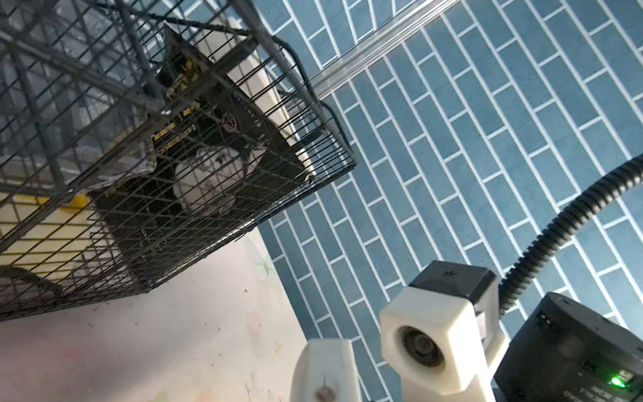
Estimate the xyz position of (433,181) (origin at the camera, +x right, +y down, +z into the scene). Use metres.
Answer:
(0.214, -0.029, 0.638)

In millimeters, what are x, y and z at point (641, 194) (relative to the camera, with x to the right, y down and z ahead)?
(516, -7, 543)

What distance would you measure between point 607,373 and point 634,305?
55.9 centimetres

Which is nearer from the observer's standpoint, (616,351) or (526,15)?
(616,351)

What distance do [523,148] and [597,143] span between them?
10.6 cm

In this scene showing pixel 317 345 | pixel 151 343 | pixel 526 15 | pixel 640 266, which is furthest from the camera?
pixel 526 15

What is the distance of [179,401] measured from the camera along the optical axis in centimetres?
29.7

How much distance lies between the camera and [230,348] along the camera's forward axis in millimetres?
403

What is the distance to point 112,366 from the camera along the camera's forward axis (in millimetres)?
258

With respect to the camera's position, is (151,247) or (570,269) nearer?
(151,247)

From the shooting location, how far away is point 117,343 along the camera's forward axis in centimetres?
27.2

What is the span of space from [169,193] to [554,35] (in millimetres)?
676

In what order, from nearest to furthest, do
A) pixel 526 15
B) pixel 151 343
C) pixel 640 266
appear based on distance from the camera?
pixel 151 343, pixel 640 266, pixel 526 15

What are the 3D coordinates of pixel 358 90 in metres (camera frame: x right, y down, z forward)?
(0.074, -0.207, 0.698)

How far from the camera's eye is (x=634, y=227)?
21.29 inches

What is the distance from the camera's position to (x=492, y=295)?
111 mm

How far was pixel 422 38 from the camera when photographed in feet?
2.20

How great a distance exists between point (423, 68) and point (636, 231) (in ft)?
1.45

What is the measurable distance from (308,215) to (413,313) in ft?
1.99

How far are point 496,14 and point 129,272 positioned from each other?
2.332ft

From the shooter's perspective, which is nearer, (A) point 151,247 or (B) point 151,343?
(A) point 151,247

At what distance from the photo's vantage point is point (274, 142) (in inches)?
10.70

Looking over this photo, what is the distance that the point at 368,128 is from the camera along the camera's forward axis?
68.5 centimetres
